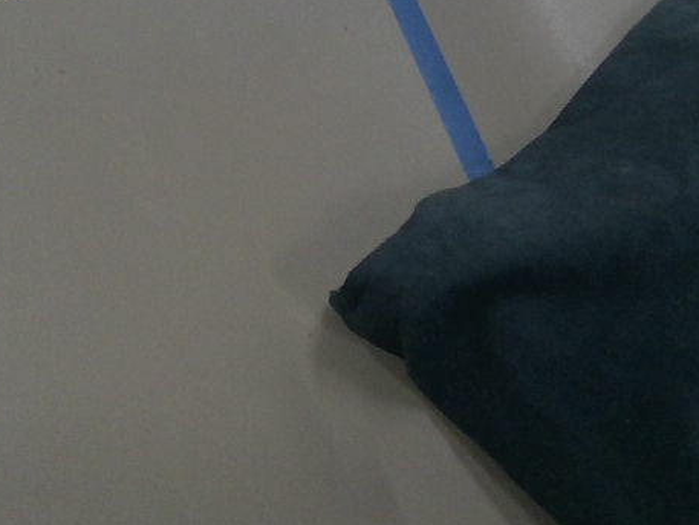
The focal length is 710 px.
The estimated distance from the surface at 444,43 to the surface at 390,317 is 11.1 cm.
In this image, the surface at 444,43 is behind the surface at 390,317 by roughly 4.6 cm.
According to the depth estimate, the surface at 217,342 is 23.3 cm from the camera.
